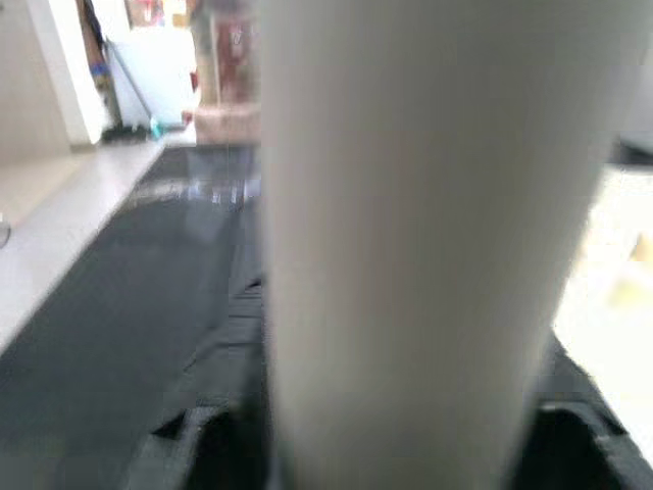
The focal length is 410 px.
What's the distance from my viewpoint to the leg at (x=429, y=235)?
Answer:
48 mm
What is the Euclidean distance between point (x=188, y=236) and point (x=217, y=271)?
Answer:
83 mm
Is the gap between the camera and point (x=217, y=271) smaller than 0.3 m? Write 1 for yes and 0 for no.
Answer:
0
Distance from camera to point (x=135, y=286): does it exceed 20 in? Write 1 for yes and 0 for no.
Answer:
0
